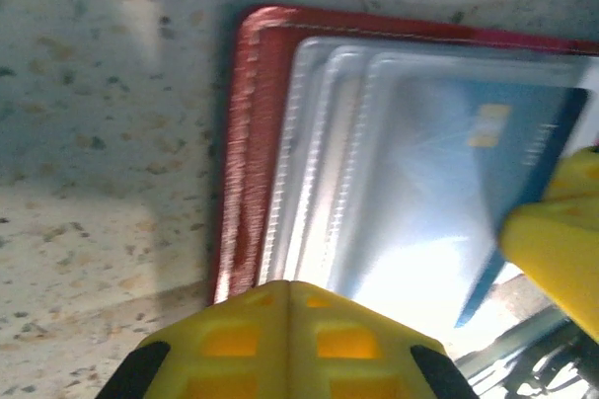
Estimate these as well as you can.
[request] what in-plane offset gets the end effector aligned with the red card holder at [249, 152] in the wrist cam view
[reply] Left: 0.8 centimetres / up: 4.0 centimetres
[request] In the wrist cam, what up/down offset separates the end effector's pointing axis from the blue card at [481, 173]?
[reply] Up: 2.1 centimetres
[request] What's the horizontal offset of the blue card at [481, 173] from the tool tip in this view?
[reply] Right: 5.3 centimetres
